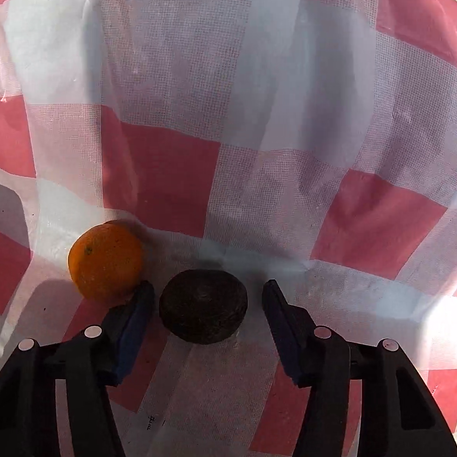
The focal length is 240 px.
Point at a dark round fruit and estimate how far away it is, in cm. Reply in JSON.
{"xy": [204, 306], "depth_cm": 9.8}
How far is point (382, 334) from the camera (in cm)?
10.6
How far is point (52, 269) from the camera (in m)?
0.133
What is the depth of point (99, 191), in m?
0.110
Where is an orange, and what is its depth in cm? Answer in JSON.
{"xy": [107, 261], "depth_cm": 10.2}
